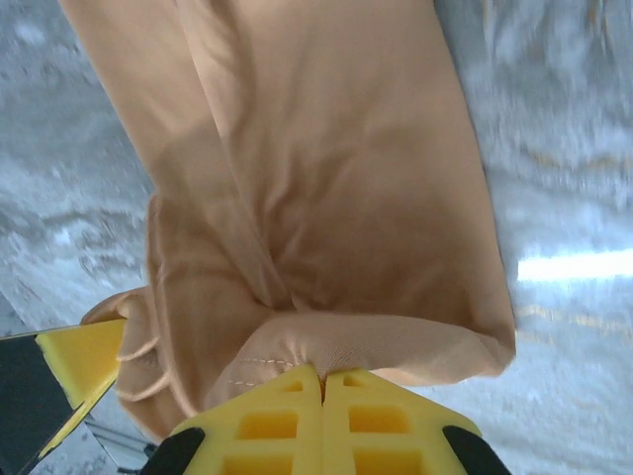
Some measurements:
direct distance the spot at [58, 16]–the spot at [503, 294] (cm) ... 30.8
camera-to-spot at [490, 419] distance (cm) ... 22.2
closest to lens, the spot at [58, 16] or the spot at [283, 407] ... spot at [283, 407]
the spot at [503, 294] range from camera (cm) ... 17.9
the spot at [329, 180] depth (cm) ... 19.5
